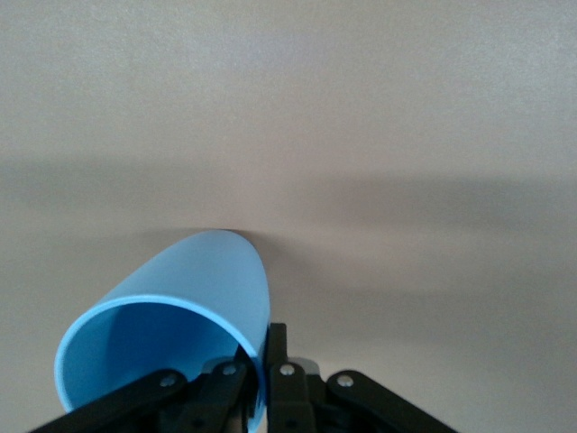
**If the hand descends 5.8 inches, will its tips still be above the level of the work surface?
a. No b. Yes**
a.

